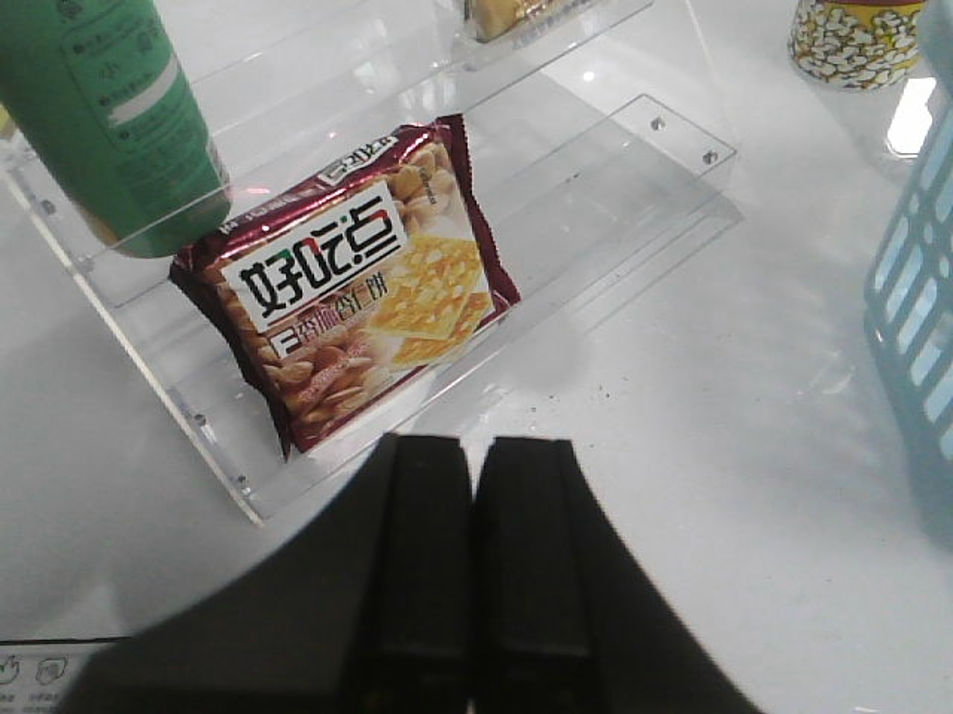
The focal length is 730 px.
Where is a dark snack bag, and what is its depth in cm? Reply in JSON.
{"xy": [355, 281], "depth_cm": 33.1}
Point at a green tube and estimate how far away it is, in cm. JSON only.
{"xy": [94, 88], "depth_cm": 26.1}
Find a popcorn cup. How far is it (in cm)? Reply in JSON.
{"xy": [852, 43], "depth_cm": 49.7}
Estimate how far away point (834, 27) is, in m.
0.49
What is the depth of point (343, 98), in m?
0.55
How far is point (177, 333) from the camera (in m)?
0.43
